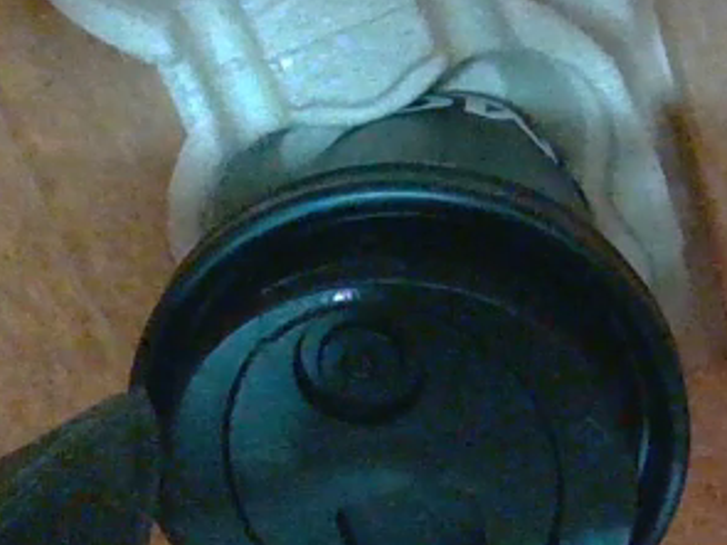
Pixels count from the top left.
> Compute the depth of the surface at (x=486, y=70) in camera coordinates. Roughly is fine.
approximately 23 cm
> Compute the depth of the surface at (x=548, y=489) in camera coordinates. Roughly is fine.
approximately 16 cm
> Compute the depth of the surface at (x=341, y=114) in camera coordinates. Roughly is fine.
approximately 24 cm
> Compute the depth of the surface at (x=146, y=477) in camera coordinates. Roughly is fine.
approximately 15 cm
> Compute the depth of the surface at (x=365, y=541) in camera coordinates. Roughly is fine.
approximately 17 cm
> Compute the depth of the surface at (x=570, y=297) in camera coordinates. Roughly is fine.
approximately 16 cm
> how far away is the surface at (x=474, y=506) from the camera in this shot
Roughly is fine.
approximately 17 cm
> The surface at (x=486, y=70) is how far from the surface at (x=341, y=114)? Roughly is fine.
approximately 3 cm
